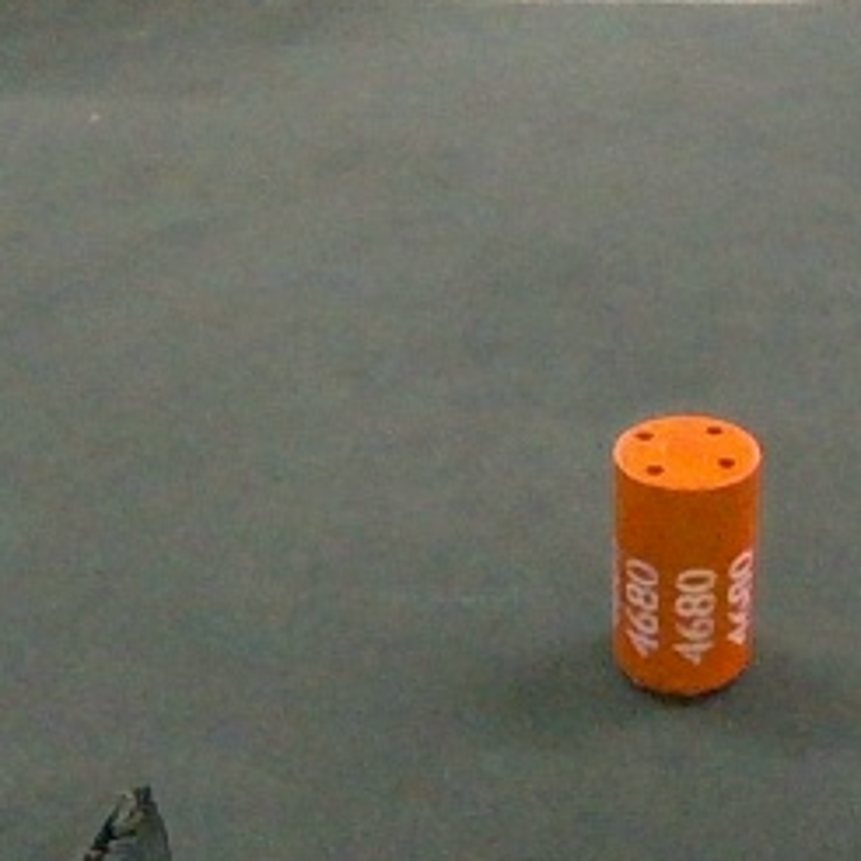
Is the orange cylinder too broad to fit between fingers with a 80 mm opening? nope
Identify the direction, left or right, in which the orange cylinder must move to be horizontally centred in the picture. left
